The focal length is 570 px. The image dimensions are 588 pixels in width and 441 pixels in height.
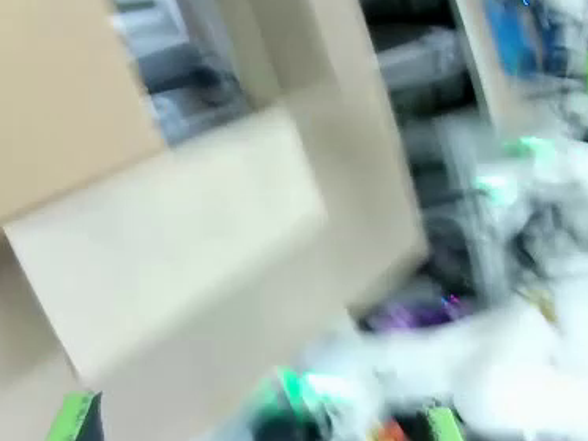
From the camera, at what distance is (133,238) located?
413 mm

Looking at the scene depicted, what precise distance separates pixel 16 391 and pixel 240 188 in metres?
0.267

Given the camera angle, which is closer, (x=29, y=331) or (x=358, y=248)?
(x=29, y=331)

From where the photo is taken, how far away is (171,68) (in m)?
0.517

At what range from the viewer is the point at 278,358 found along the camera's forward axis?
2.295ft

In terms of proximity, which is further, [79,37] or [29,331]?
[29,331]

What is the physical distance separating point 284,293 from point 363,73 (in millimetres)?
454

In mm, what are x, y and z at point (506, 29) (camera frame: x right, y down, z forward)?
(824, -734, 2011)

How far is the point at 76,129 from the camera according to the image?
0.368 meters

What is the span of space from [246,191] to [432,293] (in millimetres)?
1758

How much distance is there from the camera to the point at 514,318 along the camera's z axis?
829 millimetres

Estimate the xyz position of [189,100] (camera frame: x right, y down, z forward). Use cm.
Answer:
(-9.7, -11.6, 53.1)

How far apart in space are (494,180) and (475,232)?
185 millimetres

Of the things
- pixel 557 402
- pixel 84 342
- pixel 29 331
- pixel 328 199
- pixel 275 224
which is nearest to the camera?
pixel 84 342

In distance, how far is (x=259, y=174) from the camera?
54.2 centimetres

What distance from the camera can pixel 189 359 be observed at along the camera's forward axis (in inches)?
22.94

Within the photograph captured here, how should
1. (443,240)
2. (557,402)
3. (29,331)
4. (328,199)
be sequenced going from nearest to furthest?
(29,331), (557,402), (328,199), (443,240)

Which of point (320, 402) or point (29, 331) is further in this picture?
point (320, 402)

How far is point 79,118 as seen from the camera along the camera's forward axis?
0.370m

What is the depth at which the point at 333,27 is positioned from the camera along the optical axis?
3.033 ft

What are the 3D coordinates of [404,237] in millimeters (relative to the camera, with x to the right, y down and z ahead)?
(198, 27, 1013)

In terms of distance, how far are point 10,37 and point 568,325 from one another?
78.60 inches

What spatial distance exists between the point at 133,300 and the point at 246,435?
51.0 cm
